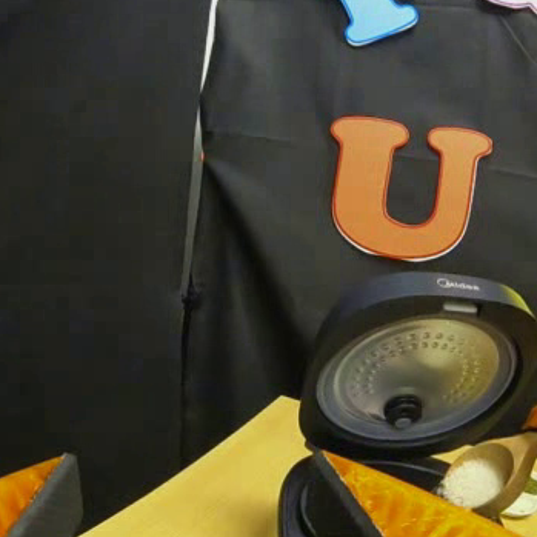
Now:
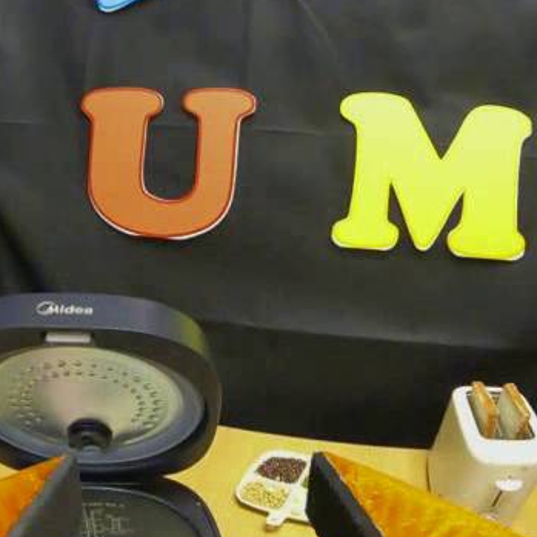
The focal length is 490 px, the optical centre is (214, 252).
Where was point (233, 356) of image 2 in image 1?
hidden
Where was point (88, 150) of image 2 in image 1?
[335, 171]
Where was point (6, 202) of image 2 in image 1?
[250, 210]
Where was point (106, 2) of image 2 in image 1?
[354, 36]
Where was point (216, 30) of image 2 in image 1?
[455, 74]
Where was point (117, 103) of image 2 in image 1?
[366, 132]
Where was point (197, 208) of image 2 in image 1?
[433, 235]
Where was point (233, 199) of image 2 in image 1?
[465, 230]
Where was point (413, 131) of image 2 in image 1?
out of view
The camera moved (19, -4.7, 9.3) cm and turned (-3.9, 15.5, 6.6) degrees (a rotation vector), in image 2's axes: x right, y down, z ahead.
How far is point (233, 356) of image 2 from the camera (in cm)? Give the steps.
In image 1: hidden, so can't triangulate
Estimated depth ≈ 85.8 cm
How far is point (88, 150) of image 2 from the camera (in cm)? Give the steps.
In image 1: (335, 171)
Lens distortion: too large to triangulate
Estimated depth ≈ 87.5 cm
